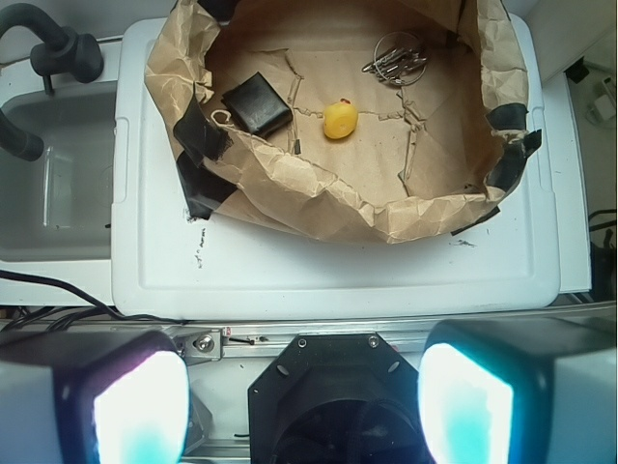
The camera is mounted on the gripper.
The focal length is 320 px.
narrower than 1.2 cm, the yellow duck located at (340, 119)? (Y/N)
N.
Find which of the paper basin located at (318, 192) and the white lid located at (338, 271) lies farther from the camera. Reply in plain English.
Of the paper basin located at (318, 192) and the white lid located at (338, 271), the more remote from the camera is the white lid.
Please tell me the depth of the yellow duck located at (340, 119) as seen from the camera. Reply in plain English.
The estimated depth of the yellow duck located at (340, 119) from the camera is 27.5 cm.
